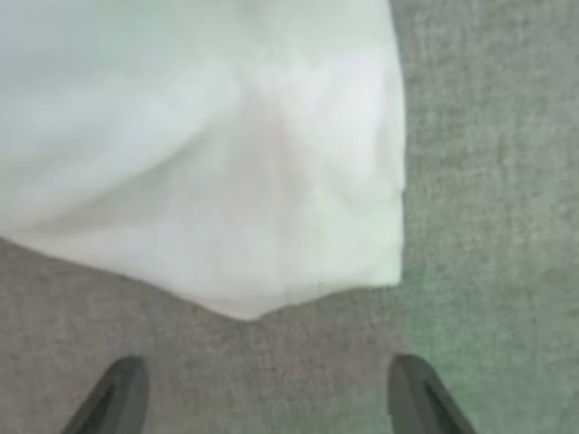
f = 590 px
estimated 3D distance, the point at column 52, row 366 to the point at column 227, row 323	3.2 cm
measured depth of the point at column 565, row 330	11.1 cm
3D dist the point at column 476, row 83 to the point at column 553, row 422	6.7 cm
